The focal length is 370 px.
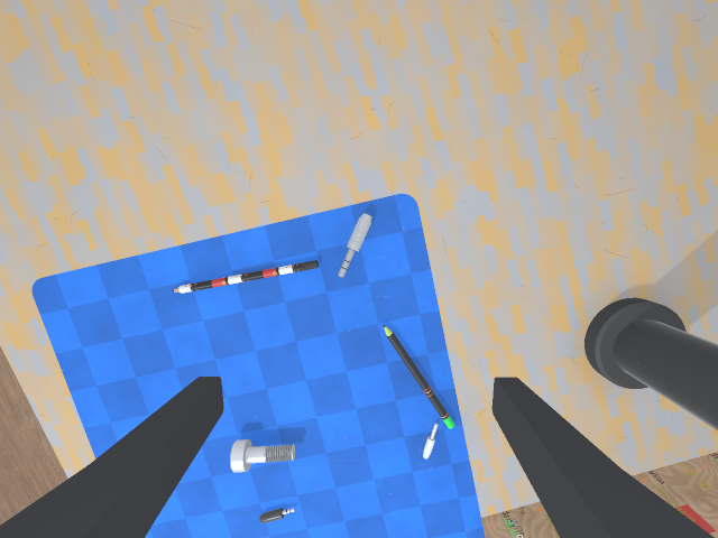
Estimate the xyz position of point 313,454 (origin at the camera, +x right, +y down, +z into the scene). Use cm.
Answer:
(-4.9, 20.2, 40.3)

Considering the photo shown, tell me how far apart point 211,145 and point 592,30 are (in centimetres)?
36.3

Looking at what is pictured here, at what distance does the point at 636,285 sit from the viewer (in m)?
0.372

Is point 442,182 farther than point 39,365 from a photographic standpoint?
No

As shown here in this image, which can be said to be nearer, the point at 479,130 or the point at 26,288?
the point at 479,130

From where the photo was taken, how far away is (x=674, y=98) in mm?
342

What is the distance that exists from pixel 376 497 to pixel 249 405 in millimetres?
175

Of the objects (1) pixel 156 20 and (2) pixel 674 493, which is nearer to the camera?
(1) pixel 156 20

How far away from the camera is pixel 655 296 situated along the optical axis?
14.70 inches

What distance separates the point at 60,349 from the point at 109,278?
95 mm

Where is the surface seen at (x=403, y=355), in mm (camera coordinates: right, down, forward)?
(45, 88, 375)

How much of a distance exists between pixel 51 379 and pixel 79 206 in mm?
186

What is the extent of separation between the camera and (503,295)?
37.4 cm

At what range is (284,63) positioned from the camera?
0.338 metres

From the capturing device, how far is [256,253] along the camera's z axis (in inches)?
14.44

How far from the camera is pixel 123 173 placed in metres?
0.355

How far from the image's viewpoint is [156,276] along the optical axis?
371 millimetres

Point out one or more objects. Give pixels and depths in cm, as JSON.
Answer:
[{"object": "pen", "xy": [247, 277], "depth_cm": 36.3}, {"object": "plug", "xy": [356, 241], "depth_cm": 35.2}, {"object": "bolt", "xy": [257, 454], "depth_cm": 37.9}]
